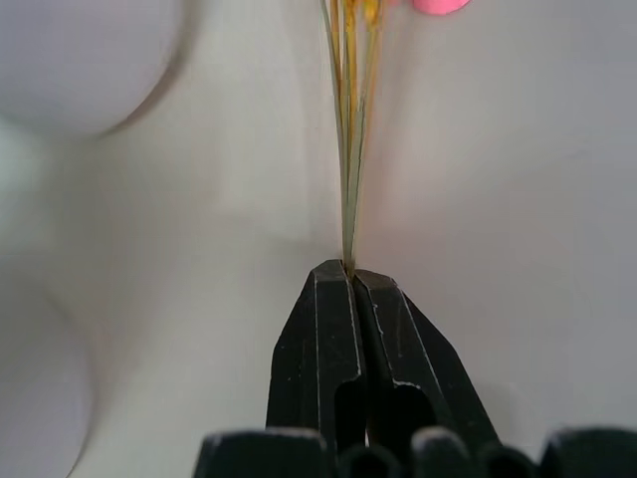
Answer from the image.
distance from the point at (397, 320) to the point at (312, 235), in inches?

Around 2 inches.

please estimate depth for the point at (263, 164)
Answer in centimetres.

About 12 centimetres from the camera.

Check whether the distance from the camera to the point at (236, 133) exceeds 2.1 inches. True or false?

true

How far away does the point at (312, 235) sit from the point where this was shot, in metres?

0.12 metres or so.

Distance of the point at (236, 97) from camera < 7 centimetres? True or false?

false

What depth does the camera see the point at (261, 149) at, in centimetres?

Close to 12 centimetres.

